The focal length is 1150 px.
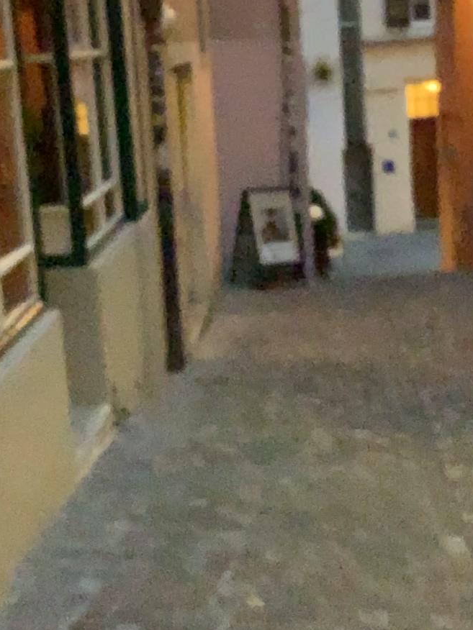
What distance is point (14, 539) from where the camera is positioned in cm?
403

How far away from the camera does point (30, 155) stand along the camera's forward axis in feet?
15.7

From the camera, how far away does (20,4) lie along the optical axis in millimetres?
4550

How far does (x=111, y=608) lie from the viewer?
138 inches

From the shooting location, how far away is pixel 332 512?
4376 mm

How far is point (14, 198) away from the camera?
15.1 feet

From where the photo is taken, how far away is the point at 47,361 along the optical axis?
181 inches

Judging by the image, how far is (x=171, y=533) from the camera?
164 inches
